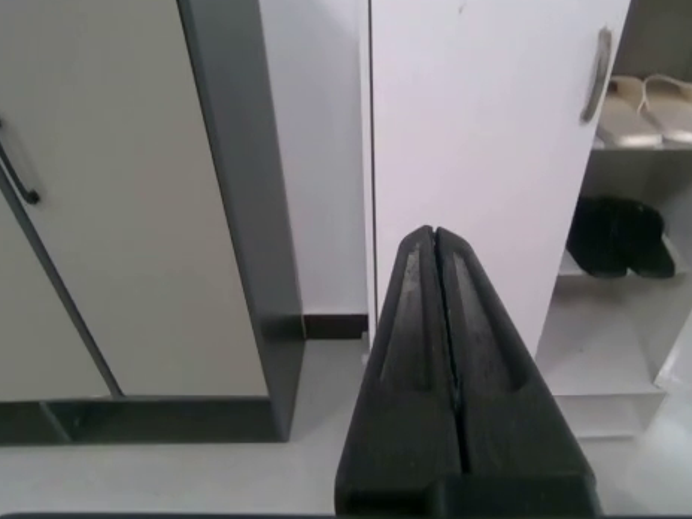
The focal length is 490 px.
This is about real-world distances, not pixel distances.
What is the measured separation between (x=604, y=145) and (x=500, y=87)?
171mm

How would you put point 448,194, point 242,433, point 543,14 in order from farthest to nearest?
point 242,433 > point 448,194 > point 543,14

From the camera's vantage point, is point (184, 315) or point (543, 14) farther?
point (184, 315)

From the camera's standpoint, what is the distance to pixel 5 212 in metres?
0.59

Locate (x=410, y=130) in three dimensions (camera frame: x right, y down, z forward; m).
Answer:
(0.065, -0.129, 0.489)

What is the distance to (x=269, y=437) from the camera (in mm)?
862

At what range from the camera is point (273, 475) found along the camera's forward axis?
0.83 metres

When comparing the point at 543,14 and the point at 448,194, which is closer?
the point at 543,14

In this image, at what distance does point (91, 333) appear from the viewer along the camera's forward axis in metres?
0.71

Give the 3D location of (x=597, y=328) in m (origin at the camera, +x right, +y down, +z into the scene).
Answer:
(0.442, 0.123, 0.824)

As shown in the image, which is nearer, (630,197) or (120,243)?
(120,243)

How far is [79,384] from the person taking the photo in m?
0.78

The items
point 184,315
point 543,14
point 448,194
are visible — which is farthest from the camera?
point 184,315

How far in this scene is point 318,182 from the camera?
834 millimetres

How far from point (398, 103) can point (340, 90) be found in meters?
0.29

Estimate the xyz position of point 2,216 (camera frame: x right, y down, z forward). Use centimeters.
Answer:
(-39.2, -4.8, 60.0)

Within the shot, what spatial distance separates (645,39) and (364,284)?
61.0 centimetres

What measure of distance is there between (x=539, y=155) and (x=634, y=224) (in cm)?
31.4

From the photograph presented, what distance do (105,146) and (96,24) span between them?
12.1 cm

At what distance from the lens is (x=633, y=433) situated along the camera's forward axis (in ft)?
2.58

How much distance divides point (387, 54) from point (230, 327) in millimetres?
413

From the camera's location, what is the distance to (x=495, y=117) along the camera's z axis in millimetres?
475

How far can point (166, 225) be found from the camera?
58.5cm
